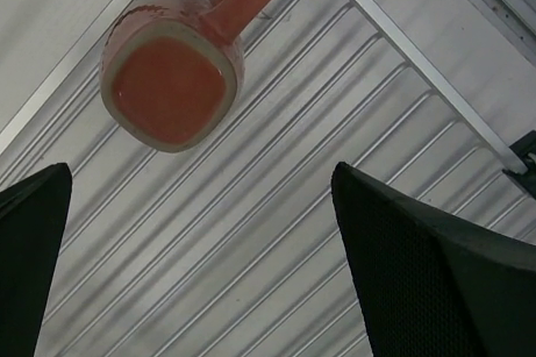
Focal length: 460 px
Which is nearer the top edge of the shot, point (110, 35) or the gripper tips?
Point (110, 35) is nearer the top of the shot than the gripper tips.

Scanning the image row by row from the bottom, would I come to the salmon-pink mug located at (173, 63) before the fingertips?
No.

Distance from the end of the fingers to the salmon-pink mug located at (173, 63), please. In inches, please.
Distance is 1.4 in.

